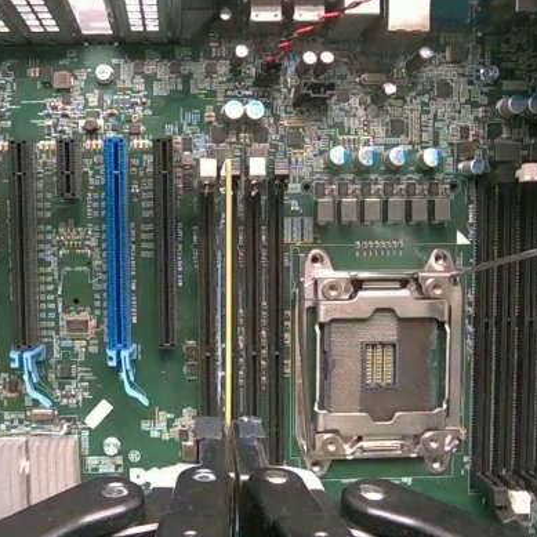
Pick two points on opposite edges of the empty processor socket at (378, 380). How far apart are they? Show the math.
Actual size ~ 8.4 cm
Edges: (378, 271), (378, 457)
Size in pixels = 457 - 271 = 186 px
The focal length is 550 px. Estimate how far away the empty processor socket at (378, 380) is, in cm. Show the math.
Depth = focal length * actual size / size in pixels = 550 * 8.4 / 186 = 24.8 cm
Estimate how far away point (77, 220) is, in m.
0.24
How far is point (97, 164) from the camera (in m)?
0.24
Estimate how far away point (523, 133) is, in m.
0.24
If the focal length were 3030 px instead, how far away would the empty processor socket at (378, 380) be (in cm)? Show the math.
Depth = focal length * actual size / size in pixels = 3030 * 8.4 / 186 = 136.8 cm
